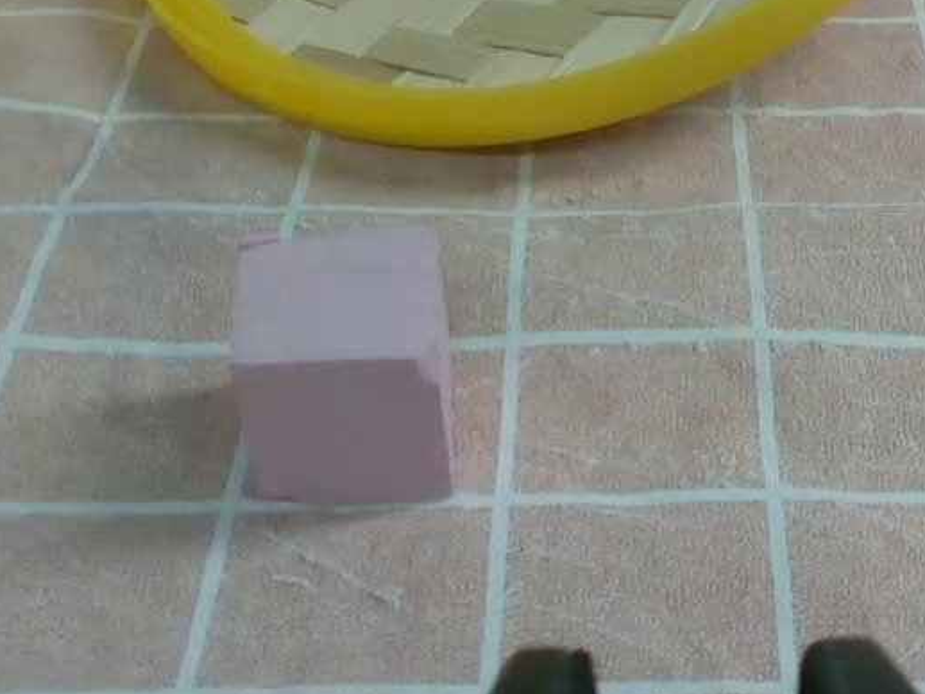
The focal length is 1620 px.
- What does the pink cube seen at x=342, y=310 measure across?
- The pink cube seen at x=342, y=310: about 0.03 metres.
